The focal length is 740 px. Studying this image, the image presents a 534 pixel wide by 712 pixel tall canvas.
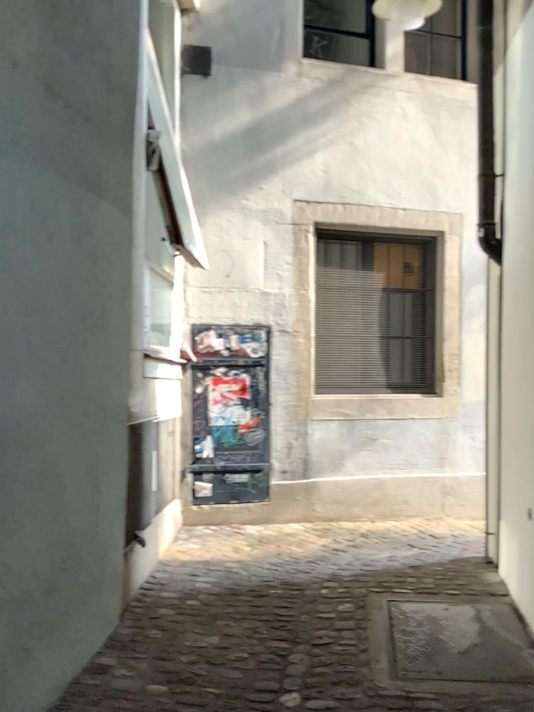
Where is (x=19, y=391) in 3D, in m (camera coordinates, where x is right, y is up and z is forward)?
(-0.81, -0.12, 2.45)

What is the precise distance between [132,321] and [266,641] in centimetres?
167

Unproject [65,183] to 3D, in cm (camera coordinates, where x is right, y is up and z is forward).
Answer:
(-76, 65, 282)

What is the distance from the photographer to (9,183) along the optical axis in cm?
239

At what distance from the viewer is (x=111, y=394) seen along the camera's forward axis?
3347 mm

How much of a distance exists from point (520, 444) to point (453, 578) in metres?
0.91

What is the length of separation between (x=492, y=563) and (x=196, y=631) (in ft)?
6.23

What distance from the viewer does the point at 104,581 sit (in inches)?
128

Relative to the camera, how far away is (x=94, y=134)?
10.1ft

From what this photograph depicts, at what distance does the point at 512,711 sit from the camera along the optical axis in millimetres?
2623

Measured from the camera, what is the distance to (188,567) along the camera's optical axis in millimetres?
4251

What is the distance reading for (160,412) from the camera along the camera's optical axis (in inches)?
180

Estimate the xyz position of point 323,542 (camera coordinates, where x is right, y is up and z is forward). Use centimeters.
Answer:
(36, -121, 479)

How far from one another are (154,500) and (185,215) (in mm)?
1719

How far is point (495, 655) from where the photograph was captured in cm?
307

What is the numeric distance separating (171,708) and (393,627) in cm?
120

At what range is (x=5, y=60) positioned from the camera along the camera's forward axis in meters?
2.35

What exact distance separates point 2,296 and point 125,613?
1.87 m
